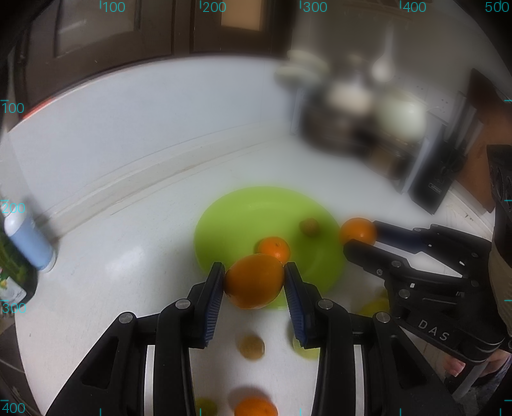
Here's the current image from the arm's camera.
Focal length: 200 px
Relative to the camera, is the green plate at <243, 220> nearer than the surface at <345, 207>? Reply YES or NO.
YES

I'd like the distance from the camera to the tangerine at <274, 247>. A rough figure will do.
About 240 millimeters

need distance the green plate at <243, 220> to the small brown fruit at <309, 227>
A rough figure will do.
About 105 millimeters

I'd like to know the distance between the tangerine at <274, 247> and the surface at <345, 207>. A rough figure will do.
About 211 millimeters

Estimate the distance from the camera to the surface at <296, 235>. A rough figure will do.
About 299 millimeters

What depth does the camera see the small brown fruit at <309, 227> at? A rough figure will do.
About 288 millimeters

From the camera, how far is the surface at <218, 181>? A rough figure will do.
About 396 millimeters

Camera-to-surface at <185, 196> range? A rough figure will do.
About 357 millimeters

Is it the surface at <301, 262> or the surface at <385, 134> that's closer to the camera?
The surface at <301, 262>

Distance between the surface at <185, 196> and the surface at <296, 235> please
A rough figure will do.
About 214 millimeters

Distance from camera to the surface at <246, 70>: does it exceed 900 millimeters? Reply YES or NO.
NO

